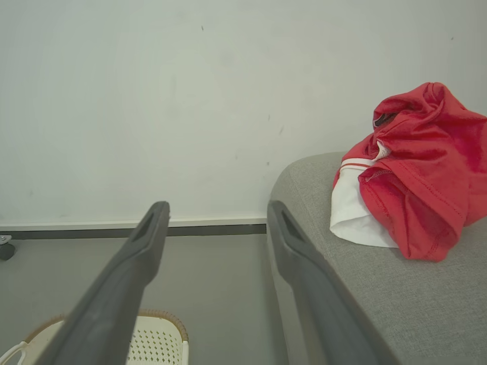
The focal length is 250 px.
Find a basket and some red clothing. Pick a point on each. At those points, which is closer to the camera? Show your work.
Basket: at (160, 336), depth ≈ 46.3 cm
Red clothing: at (432, 185), depth ≈ 24.3 cm
Comparison: 24.3 < 46.3
Answer: red clothing
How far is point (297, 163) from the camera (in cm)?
51.6
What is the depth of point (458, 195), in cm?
22.9
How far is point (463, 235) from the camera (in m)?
0.261
